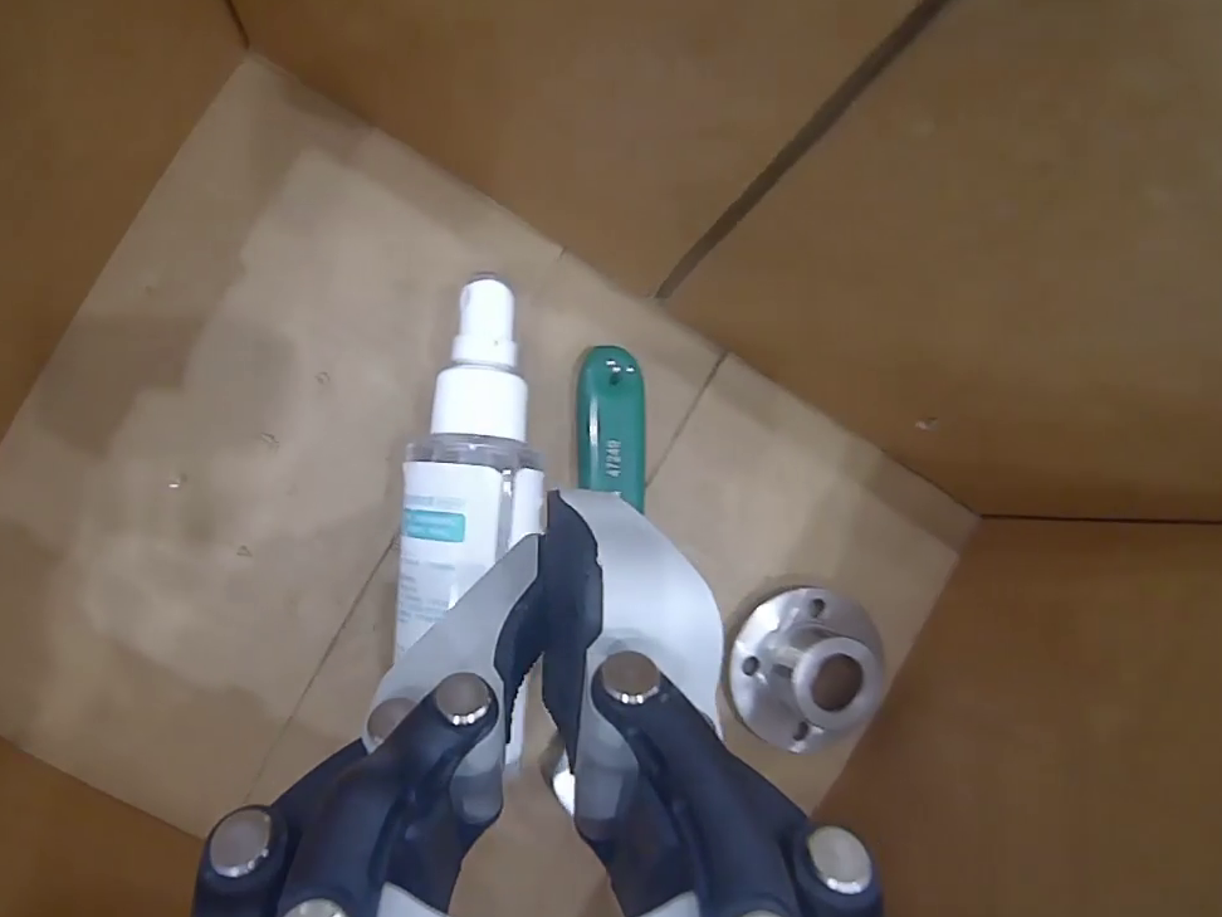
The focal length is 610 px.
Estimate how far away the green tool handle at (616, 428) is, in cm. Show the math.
Actual span ≈ 2.2 cm
Edge pixels: (576, 428), (645, 428)
Span in pixels = 645 − 576 = 69 px
Distance from the camera = focal length × actual span ÷ span in pixels = 610 × 2.2 ÷ 69 = 19.4 cm
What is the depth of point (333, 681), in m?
0.191
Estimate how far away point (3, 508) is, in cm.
17.4
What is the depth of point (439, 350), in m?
0.188
